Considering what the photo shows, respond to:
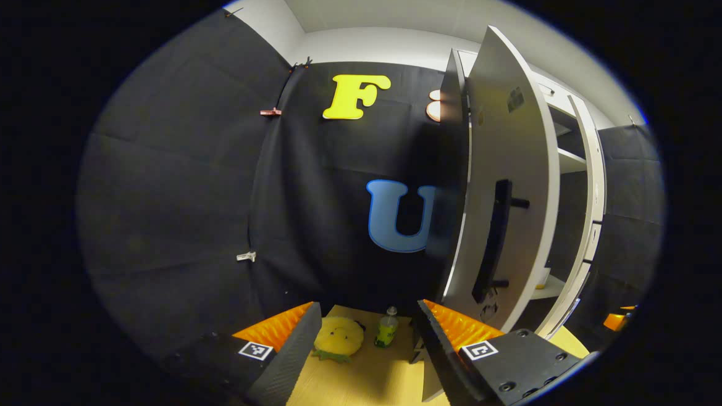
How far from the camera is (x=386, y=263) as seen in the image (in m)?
0.764

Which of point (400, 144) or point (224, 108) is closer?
point (224, 108)

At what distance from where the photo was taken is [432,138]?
29.40 inches

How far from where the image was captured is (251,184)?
734mm

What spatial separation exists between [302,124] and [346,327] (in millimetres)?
917

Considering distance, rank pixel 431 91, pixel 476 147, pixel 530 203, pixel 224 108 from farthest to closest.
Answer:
pixel 431 91
pixel 224 108
pixel 476 147
pixel 530 203

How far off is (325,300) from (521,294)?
859 millimetres

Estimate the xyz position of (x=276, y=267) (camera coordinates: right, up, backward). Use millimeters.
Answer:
(-392, -332, -805)

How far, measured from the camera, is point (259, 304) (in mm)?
775

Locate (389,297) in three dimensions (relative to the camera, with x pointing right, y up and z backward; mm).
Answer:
(122, -468, -762)

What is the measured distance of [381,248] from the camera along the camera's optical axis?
767mm

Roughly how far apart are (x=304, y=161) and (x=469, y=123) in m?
0.643

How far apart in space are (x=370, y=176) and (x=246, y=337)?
742 millimetres

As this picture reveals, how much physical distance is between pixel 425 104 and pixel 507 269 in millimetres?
844

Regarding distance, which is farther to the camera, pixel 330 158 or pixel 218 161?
pixel 330 158

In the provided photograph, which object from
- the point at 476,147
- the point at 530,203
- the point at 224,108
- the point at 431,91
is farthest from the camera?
the point at 431,91

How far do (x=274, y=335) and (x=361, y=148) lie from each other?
781mm

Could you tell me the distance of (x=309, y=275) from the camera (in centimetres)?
80.6

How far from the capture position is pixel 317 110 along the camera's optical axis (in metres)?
0.798

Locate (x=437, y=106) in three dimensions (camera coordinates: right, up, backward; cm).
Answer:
(33.8, 49.7, -74.0)

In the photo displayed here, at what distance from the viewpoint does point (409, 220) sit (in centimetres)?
75.2

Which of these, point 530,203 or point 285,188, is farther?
point 285,188

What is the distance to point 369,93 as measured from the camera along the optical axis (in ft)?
2.566
